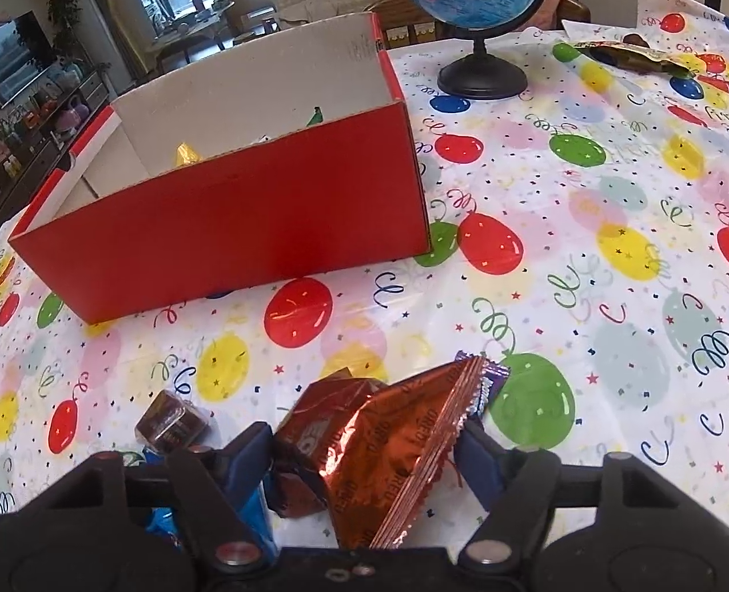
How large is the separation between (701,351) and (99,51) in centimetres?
508.1

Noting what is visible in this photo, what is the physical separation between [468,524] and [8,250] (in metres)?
0.674

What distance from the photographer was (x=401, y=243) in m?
0.261

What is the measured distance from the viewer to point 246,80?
1.197 ft

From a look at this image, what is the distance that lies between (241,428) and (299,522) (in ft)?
0.210

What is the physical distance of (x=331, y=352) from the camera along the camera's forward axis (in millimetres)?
238

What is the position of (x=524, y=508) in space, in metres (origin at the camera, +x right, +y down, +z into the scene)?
(0.029, 0.038, 0.065)

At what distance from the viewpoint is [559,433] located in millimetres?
181

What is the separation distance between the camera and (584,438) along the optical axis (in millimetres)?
176

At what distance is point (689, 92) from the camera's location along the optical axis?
13.56 inches

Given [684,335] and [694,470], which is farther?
[684,335]

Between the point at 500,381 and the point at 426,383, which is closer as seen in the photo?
the point at 426,383

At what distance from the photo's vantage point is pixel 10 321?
351 millimetres

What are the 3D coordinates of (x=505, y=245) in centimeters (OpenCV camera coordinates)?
(8.9, -3.3, 26.0)

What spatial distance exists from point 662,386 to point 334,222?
20.4 centimetres

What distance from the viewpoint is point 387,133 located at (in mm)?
196

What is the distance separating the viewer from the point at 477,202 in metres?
0.290

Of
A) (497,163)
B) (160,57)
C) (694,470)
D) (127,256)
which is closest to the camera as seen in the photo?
(694,470)

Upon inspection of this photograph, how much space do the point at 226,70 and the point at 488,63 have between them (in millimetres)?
270

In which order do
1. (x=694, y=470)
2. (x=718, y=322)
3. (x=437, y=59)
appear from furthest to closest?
(x=437, y=59) → (x=718, y=322) → (x=694, y=470)

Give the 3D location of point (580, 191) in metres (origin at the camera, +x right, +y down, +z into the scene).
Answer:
(0.157, -0.079, 0.279)

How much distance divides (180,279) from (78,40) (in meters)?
4.796

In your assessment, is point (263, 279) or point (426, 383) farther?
point (263, 279)
